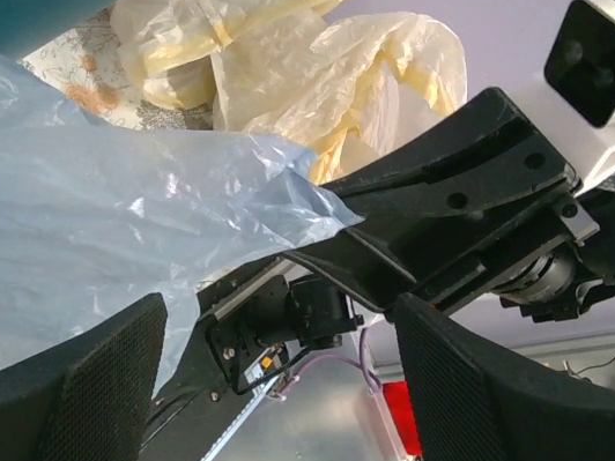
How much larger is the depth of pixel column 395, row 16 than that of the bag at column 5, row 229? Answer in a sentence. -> I'd say 435 millimeters.
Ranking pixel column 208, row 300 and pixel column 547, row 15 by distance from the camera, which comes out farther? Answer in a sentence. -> Pixel column 547, row 15 sits farther back.
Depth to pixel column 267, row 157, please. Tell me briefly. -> Approximately 183 millimeters.
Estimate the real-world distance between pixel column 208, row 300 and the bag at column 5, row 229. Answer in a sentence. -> I get 451 millimeters.
